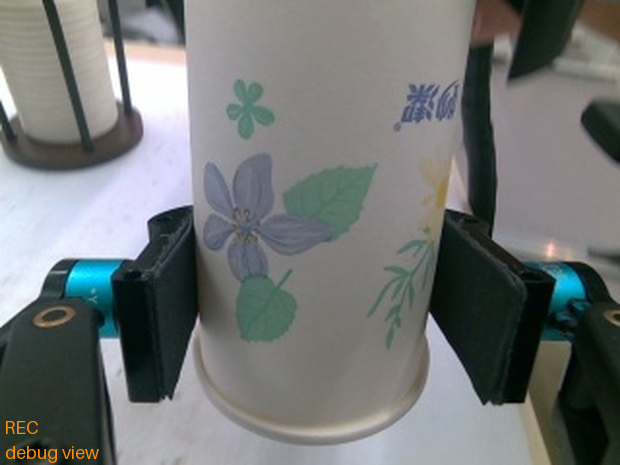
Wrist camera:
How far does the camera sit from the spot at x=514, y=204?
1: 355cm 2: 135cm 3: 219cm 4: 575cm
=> 2
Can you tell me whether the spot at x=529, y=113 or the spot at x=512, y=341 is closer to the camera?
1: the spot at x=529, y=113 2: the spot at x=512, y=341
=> 2
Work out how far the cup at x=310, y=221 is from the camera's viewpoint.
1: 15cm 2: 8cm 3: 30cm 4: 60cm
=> 2
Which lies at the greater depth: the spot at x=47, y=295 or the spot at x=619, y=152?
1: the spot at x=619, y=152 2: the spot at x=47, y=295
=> 1
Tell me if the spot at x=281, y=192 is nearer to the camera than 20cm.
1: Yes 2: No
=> 1
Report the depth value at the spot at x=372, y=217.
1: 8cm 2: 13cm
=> 1
